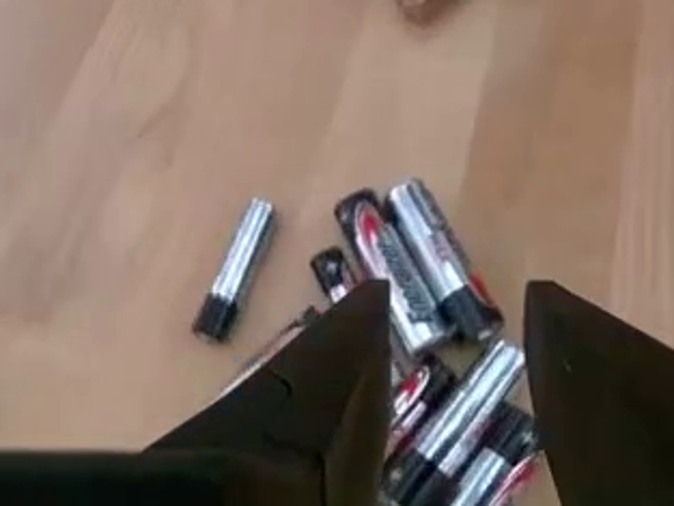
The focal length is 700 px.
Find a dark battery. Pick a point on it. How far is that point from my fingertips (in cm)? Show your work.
Where the fingertips would meet: pixel (470, 311), depth ≈ 11.0 cm
Dark battery: pixel (455, 280), depth ≈ 18.9 cm
Ahead = object depth - fingertip depth = 18.9 - 11.0 = 7.9 cm
Right of the fingertips ≈ 0.3 cm
Down from the fingertips ≈ 0.6 cm
Total distance = √(ahead² + right² + down²) = √(7.9² + 0.3² + 0.6²) = 7.9 cm
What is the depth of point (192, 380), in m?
0.194
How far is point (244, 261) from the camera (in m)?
0.201
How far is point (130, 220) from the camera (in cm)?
21.7
